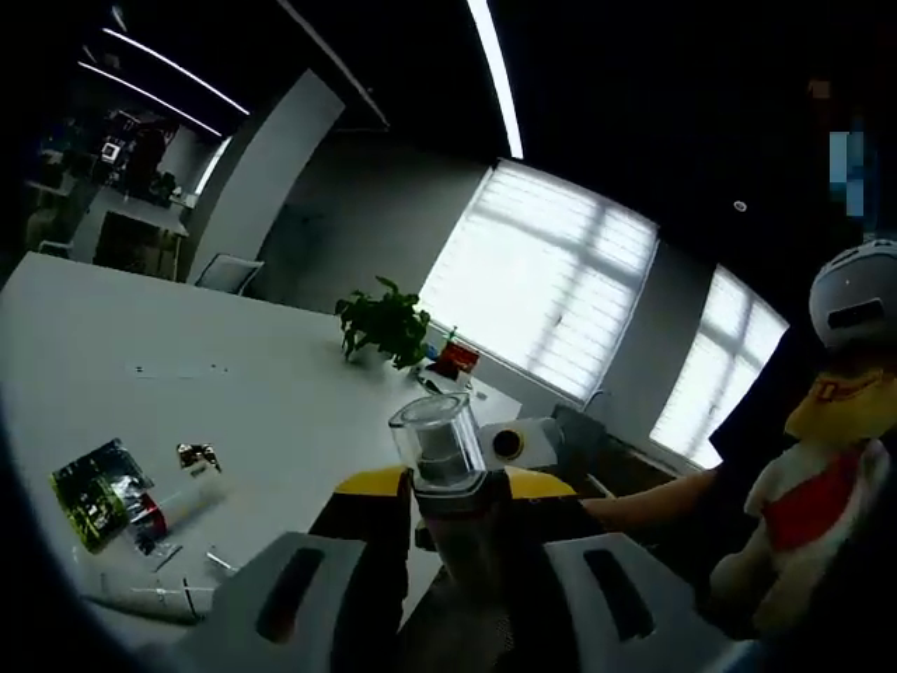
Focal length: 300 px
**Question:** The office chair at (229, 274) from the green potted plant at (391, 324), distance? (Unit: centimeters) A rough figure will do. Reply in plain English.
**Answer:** They're about 83 centimetres apart.

